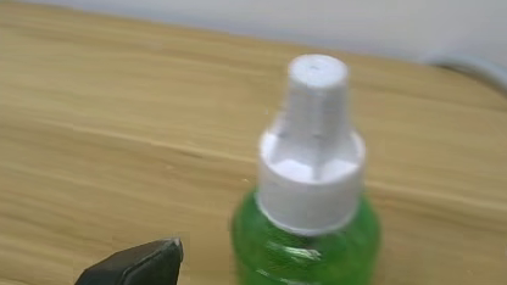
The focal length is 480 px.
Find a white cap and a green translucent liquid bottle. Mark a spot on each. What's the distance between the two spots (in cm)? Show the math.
White cap: at (311, 150), depth: about 10.1 cm
Green translucent liquid bottle: at (302, 284), depth: about 12.8 cm
Gap in the image plane: about 3.2 cm
Depth gap = 12.8 - 10.1 = 2.7 cm
Distance = sqrt(gap in the image plane^2 + depth gap^2) = sqrt(3.2^2 + 2.7^2) = 4.2 cm
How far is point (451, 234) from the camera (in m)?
0.164
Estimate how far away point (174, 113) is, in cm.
21.7
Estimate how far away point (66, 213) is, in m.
0.172
